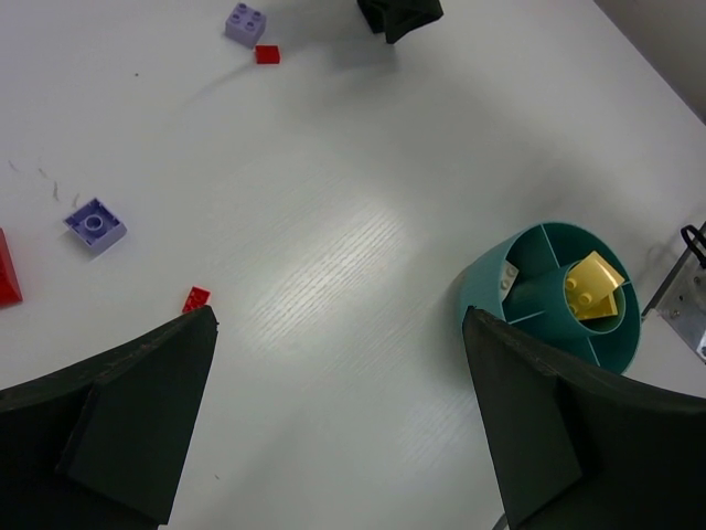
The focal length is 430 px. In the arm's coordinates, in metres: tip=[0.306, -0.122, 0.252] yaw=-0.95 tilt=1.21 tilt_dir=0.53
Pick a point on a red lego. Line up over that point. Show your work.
Red lego: pixel (11, 295)
Going straight down, the gripper lands at: (280, 377)
Error right in the image ~ -0.208 m
Error up in the image ~ 0.055 m
Image right, in the arm's axes = (cos(yaw), sin(yaw)) = (cos(-0.95), sin(-0.95)) = (0.582, -0.813)
Image up, in the arm's axes = (-sin(yaw), cos(yaw)) = (0.813, 0.582)
Move = error right * image right + error up * image up = -0.208 * (0.582, -0.813) + 0.055 * (0.813, 0.582) = (-0.076, 0.201) m
Target = tip + move = (0.306, -0.122) + (-0.076, 0.201) = (0.230, 0.079) m
Distance to move = sqrt((-0.076)**2 + 0.201**2) = 0.215 m
Lined up already (within 0.02 m)? 0.215 >= 0.02, so no
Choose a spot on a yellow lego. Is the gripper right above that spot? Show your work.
Yellow lego: pixel (591, 281)
Going straight down, the gripper lands at: (280, 377)
Error right in the image ~ 0.229 m
Error up in the image ~ 0.065 m
Image right, in the arm's axes = (cos(yaw), sin(yaw)) = (cos(-0.95), sin(-0.95)) = (0.582, -0.813)
Image up, in the arm's axes = (-sin(yaw), cos(yaw)) = (0.813, 0.582)
Move = error right * image right + error up * image up = 0.229 * (0.582, -0.813) + 0.065 * (0.813, 0.582) = (0.186, -0.148) m
Target = tip + move = (0.306, -0.122) + (0.186, -0.148) = (0.492, -0.270) m
Distance to move = sqrt(0.186**2 + (-0.148)**2) = 0.238 m
Lined up (within 0.02 m)? 0.238 >= 0.02, so no
